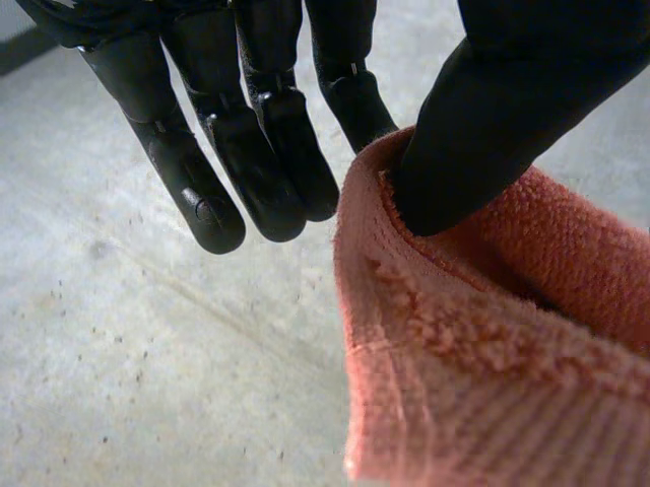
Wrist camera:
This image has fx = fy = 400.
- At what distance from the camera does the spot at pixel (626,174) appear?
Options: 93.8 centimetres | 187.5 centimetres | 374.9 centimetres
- 93.8 centimetres
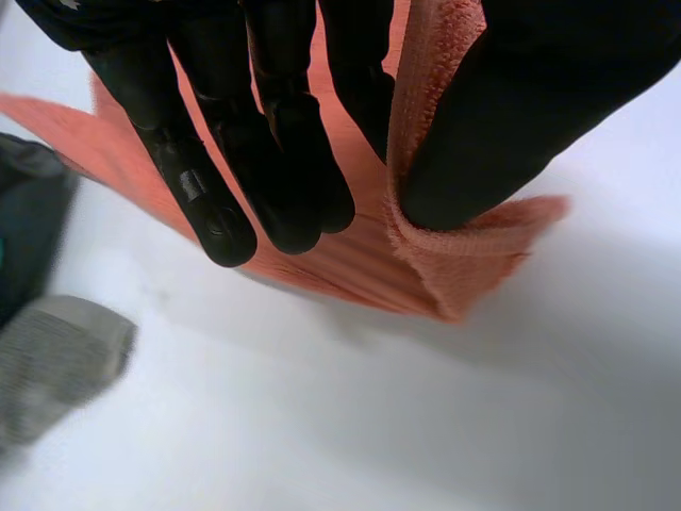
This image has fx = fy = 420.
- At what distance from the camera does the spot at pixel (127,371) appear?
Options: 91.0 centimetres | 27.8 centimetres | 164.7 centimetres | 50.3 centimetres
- 27.8 centimetres
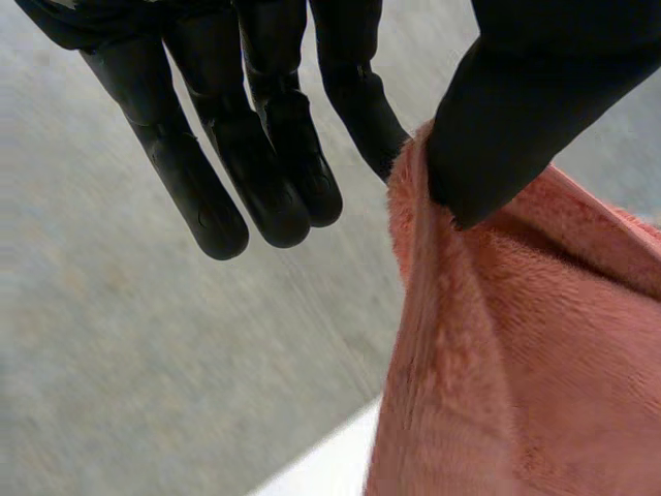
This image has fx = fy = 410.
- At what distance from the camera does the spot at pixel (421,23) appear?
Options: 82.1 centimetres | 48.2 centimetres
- 82.1 centimetres
